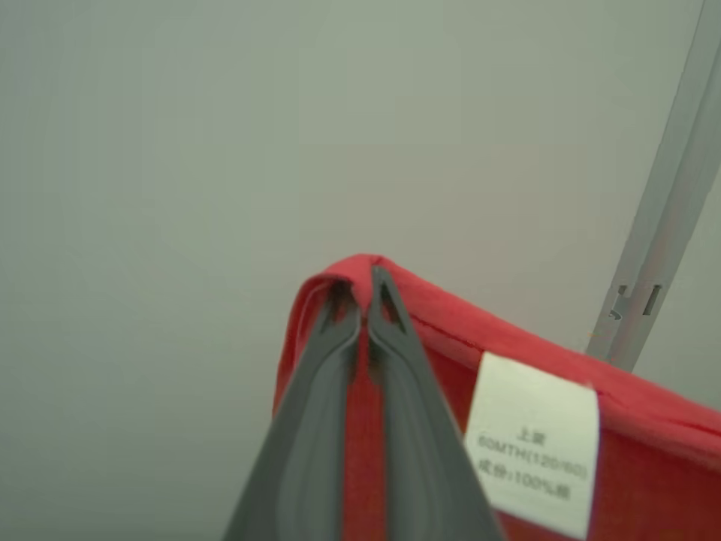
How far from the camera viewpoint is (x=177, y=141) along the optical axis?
0.286m

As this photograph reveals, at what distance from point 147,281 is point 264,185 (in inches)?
5.67

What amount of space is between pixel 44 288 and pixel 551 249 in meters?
0.476

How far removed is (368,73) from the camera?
0.277 metres

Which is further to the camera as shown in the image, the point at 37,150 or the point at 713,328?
the point at 713,328

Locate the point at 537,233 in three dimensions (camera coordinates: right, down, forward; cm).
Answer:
(16.2, -3.4, 33.8)

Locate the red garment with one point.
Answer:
(693, 482)

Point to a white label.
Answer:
(532, 443)

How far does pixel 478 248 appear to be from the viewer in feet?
1.109

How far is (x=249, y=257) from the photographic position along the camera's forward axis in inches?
12.86

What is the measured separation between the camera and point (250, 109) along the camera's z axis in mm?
281

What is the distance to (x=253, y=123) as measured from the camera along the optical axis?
28.5cm

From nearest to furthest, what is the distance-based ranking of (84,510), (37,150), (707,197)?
(37,150) → (707,197) → (84,510)

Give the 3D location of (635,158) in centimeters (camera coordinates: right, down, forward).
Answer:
(24.0, -9.8, 31.8)

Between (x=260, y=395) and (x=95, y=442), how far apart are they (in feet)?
0.648

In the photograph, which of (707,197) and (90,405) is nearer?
(707,197)

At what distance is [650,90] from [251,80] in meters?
0.325

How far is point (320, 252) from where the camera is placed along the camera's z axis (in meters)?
0.329

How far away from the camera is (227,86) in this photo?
0.273 metres
